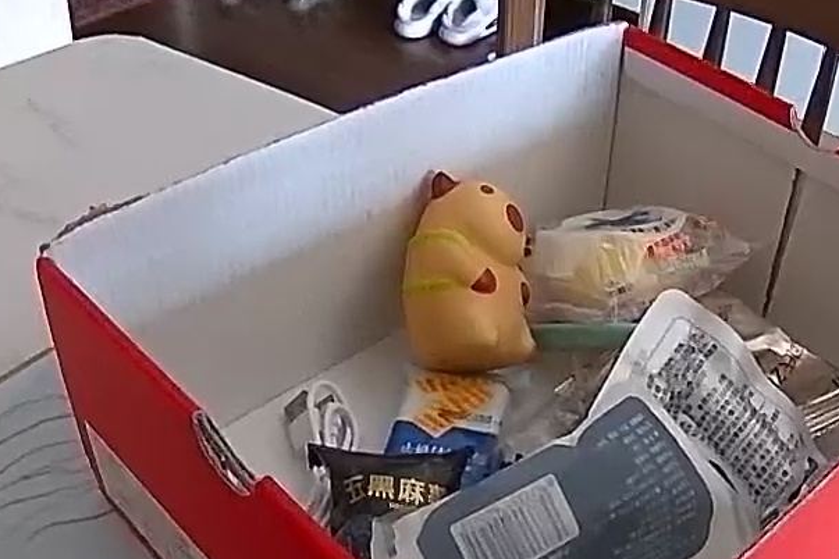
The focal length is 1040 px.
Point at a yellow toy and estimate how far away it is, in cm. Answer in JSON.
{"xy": [464, 288], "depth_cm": 38.1}
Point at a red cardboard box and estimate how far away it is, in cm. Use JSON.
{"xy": [201, 301], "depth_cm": 35.3}
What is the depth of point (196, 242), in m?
0.340
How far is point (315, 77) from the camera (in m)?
2.307
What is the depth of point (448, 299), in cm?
38.1
